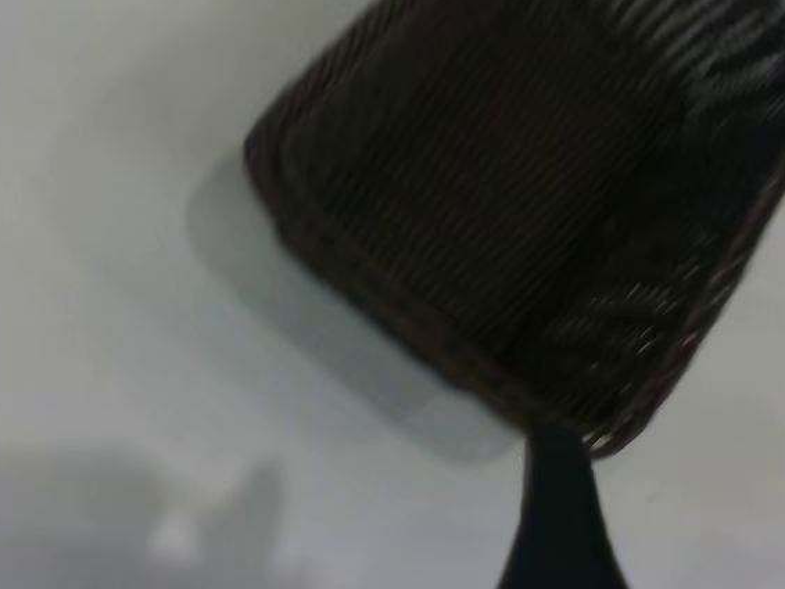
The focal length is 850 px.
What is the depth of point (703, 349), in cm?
48.7
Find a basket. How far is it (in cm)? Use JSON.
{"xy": [523, 183], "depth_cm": 45.5}
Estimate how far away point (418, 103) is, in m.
0.443
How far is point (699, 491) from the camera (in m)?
0.465
